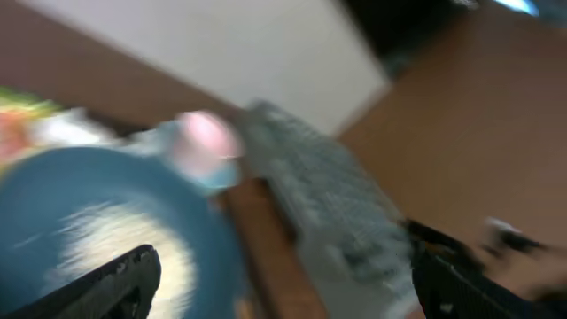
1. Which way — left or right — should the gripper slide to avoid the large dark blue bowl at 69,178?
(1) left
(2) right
2
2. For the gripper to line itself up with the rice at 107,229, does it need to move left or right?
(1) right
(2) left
2
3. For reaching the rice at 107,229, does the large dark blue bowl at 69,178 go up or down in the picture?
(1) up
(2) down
2
